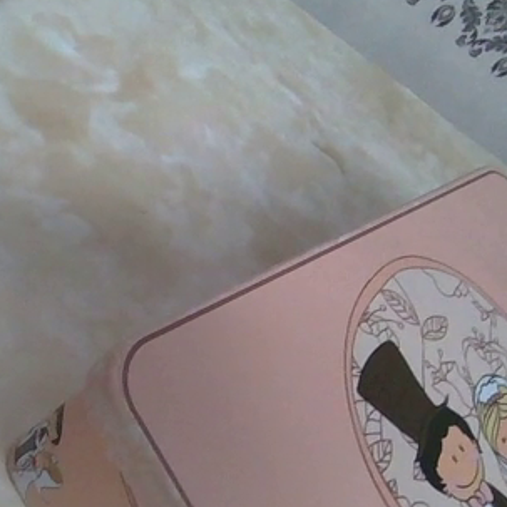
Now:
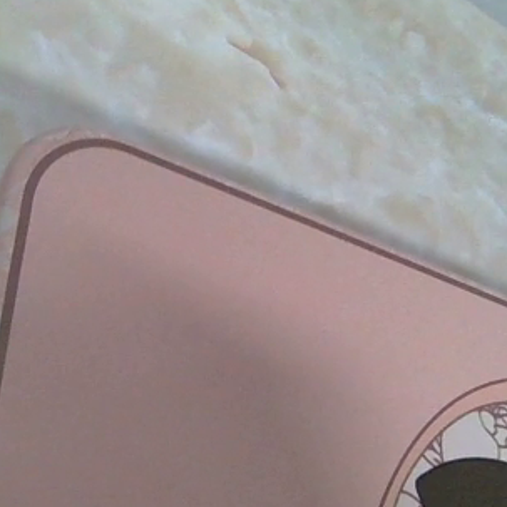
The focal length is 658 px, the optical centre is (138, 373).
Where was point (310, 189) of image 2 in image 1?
hidden
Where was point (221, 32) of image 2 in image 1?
[308, 137]
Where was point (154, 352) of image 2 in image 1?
[327, 248]
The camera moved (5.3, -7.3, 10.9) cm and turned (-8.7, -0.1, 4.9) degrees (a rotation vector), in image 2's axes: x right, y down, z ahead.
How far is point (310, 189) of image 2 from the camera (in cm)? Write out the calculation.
Match in image 1: hidden, so can't triangulate
Depth ≈ 24.5 cm
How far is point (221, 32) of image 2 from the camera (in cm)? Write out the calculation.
Match in image 1: (308, 137)
Lens distortion: small
With the camera's turn undone = (308, 137) rotated by (8.7, 0.1, -4.9) degrees = (295, 1)
Shift in x = 295 - 221 = 74 px
Pixels from centre = 295 - 138 = 157 px
Depth = (focal length * move right - pixels from centre * move ahead) / shift = (658 * 5.3 - 157 * 10.9) / 74 = (3487.4 - 1711.3) / 74 = 1776.1 / 74 = 24.0 cm
